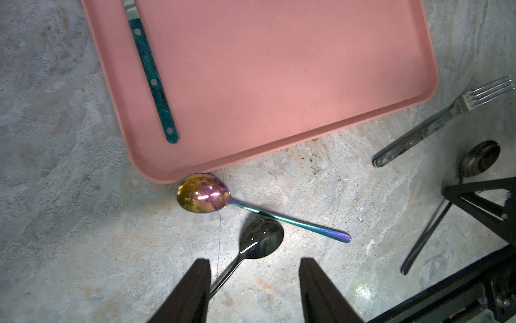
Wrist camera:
L/R of the iridescent spoon at 203,193 w.r.t. gripper = Left
claw alignment to the silver fork at 448,113 = 11 inches to the right, 1 inch up
gripper tip distance to the pink tray at 275,73 = 7 inches
the iridescent spoon at 203,193 along-axis distance ahead of gripper = 3 inches
approach-axis distance from the jaw tips to the silver fork at 448,113 = 7 inches
